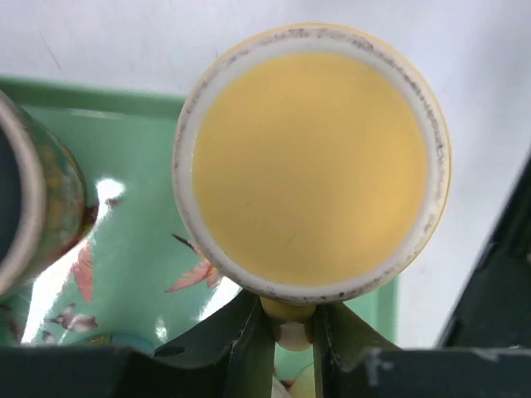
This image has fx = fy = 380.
Operator: How much jaw opening does the pale yellow cup at x=311, y=145 require?
Robot: 54 mm
Operator: Tell me the distance from the viewpoint to the green flowered tray at x=133, y=284.
Robot: 246 mm
Operator: Distance from camera: which is greater, the mug at x=41, y=183 or the pale yellow cup at x=311, y=145?
Robot: The mug
